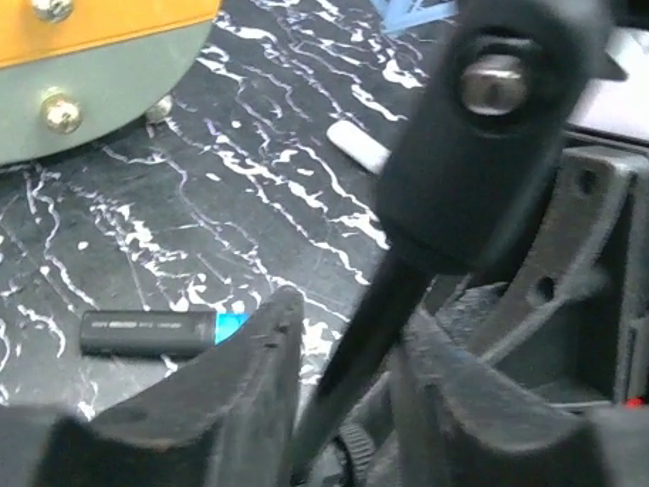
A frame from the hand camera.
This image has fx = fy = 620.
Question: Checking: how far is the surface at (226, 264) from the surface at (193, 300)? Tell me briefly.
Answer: 3.4 cm or so.

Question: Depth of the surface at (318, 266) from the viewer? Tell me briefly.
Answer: The surface at (318, 266) sits about 41.6 cm away.

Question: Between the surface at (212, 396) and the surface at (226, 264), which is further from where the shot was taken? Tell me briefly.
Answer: That would be the surface at (226, 264).

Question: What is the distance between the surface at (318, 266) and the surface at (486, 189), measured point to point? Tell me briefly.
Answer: It's about 33.2 cm.

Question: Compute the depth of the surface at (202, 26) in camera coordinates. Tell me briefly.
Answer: It's 39.7 cm away.

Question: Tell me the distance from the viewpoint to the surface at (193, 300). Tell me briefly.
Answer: Maybe 38.0 cm.

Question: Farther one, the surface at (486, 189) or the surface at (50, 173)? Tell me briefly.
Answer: That would be the surface at (50, 173).

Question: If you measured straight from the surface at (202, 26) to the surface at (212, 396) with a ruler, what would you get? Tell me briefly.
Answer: Straight line: 35.8 cm.

